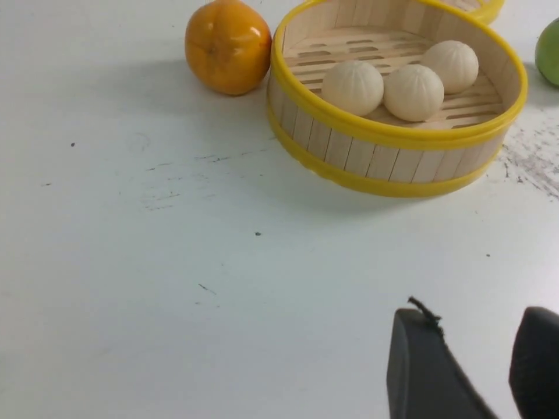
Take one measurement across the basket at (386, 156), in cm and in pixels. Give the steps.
Real size ≈ 20.8 cm
Edges: (267, 98), (526, 98)
Size in pixels = 526 - 267 = 259 px
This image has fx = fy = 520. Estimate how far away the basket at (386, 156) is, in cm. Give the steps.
Depth = focal length · real size / size in pixels = 520 · 20.8 / 259 = 41.8 cm
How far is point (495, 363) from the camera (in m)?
0.35
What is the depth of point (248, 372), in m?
0.32
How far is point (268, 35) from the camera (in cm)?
47.0
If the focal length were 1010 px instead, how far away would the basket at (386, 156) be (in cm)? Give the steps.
Depth = focal length · real size / size in pixels = 1010 · 20.8 / 259 = 81.1 cm
